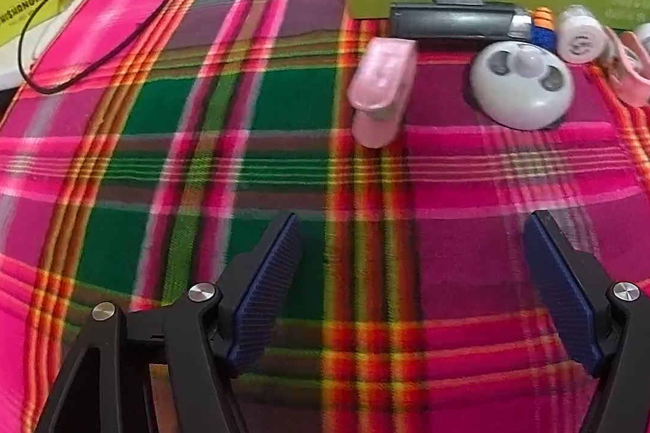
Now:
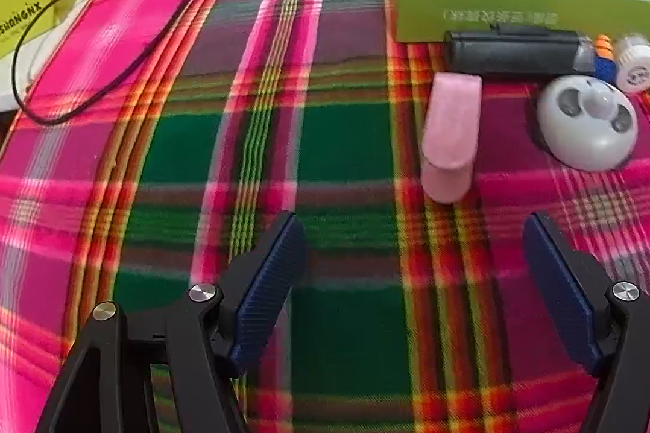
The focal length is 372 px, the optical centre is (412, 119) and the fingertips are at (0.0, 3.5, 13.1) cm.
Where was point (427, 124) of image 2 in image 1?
[358, 78]
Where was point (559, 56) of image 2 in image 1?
[494, 23]
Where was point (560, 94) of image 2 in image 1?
[491, 56]
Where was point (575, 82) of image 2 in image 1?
[507, 46]
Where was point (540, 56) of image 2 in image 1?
[475, 23]
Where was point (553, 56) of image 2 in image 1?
[488, 23]
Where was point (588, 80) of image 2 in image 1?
[520, 44]
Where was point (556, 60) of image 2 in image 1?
[491, 26]
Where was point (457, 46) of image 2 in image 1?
[397, 15]
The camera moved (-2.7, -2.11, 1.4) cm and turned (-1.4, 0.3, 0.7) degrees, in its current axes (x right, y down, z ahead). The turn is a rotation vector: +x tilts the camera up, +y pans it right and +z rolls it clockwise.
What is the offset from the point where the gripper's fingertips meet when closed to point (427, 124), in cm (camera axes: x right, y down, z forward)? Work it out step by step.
In image 1: (358, 78)
Lens distortion: small
Without the rotation = (358, 78) rotated by (1.4, -0.3, -0.7) degrees = (355, 69)
Parallax in x = 355 − 427 = -72 px
Pixels from centre = 355 − 412 = -57 px
Depth = (focal length × move right − pixels from centre × move ahead) / parallax = (372 × (-2.7) − (-57) × 1.4) / (-72) = (-1004.4 − (-79.8)) / (-72) = -924.6 / (-72) = 12.8 cm
Right of the camera = (x − centre x) × depth / focal length = (427 − 412) × 12.8 / 372 = 0.5 cm
Down from the camera = (y − centre y) × depth / focal length = (124 − 119) × 12.8 / 372 = 0.2 cm
Offset = (right, down, depth) − fingertips = (0.5, 0.2, 12.8) − (0.0, 3.5, 13.1) = (0.5, -3.3, -0.3) cm
Between the fingers? no
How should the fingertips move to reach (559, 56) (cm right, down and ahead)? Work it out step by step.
In image 1: (494, 23)
Lens distortion: too large to triangulate
Depth by eye ≈ 14.9 cm
Right of the camera ≈ 6.3 cm
Down from the camera ≈ -2.7 cm
Offset = (right, down, depth) − fingertips = (6.3, -2.7, 14.9) − (0.0, 3.5, 13.1) = (6.3, -6.2, 1.8) cm
Between the fingers? no
